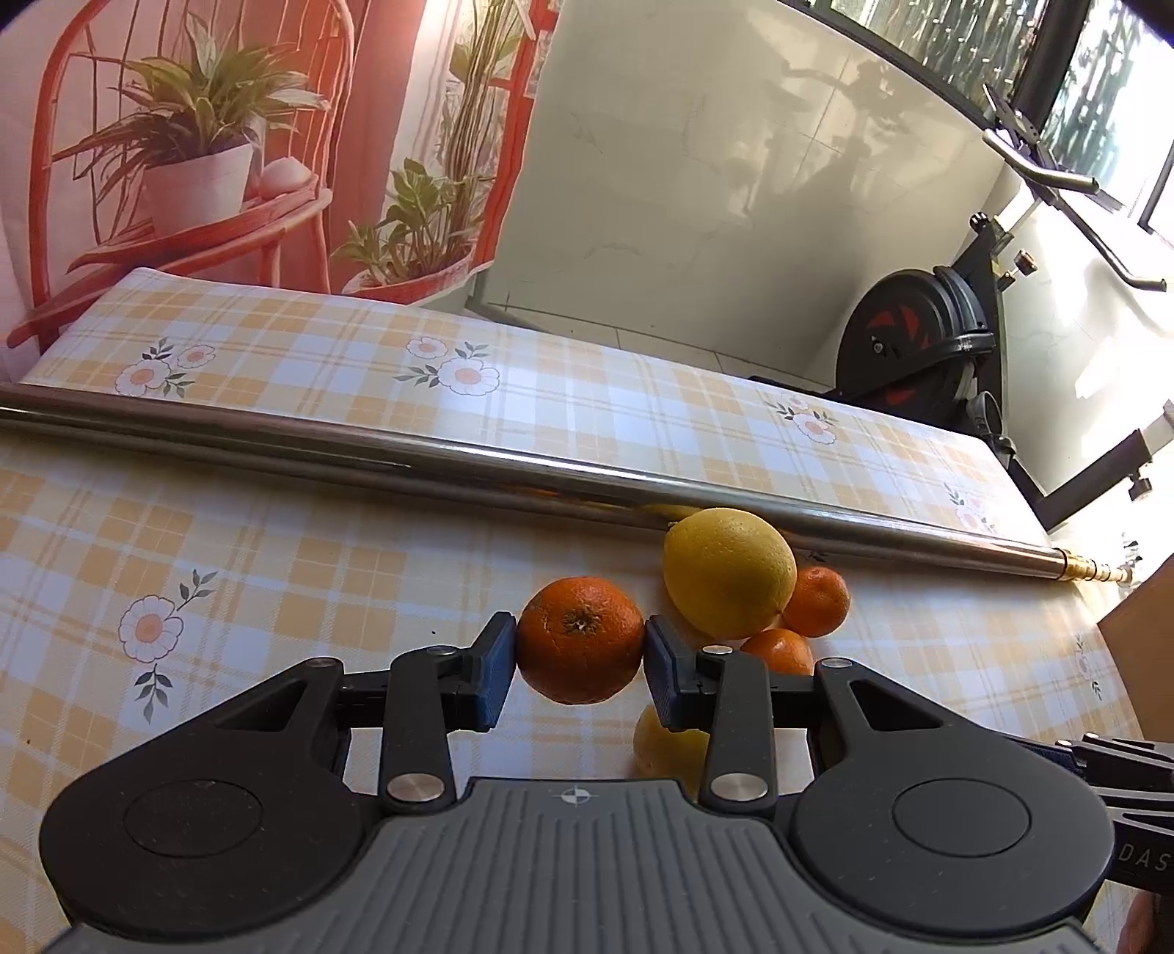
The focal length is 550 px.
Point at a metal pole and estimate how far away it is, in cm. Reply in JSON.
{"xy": [193, 432], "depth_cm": 21.6}
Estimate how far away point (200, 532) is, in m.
0.204
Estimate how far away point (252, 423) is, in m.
0.223
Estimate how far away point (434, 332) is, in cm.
35.9
